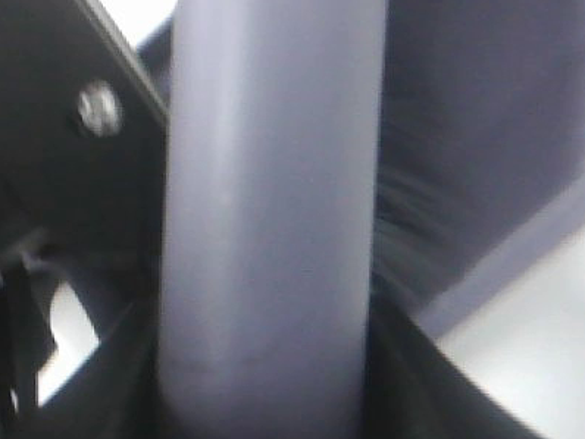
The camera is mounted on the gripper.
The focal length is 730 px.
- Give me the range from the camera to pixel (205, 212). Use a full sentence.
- Looking through the camera, pixel (205, 212) is about 9.4 cm away.
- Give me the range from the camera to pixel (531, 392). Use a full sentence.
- Looking through the camera, pixel (531, 392) is about 18.8 cm away.
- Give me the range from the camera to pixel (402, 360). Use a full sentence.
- Looking through the camera, pixel (402, 360) is about 9.8 cm away.
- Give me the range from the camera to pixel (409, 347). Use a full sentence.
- Looking through the camera, pixel (409, 347) is about 10.1 cm away.
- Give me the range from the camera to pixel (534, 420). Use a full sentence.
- Looking through the camera, pixel (534, 420) is about 18.9 cm away.
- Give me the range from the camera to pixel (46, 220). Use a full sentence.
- Looking through the camera, pixel (46, 220) is about 12.5 cm away.
